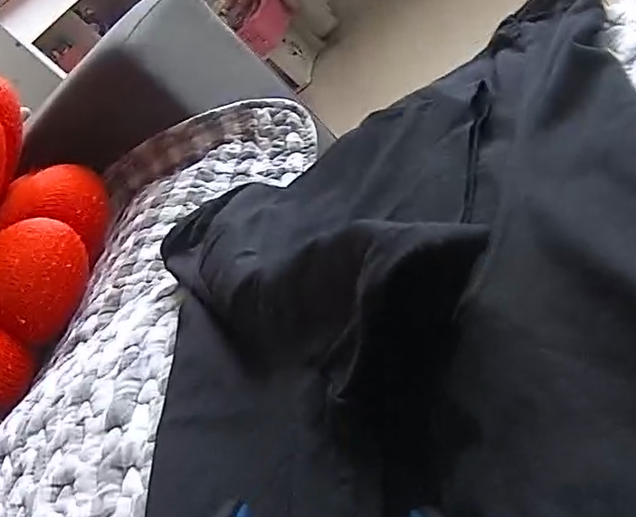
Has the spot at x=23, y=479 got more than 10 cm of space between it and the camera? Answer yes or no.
Yes

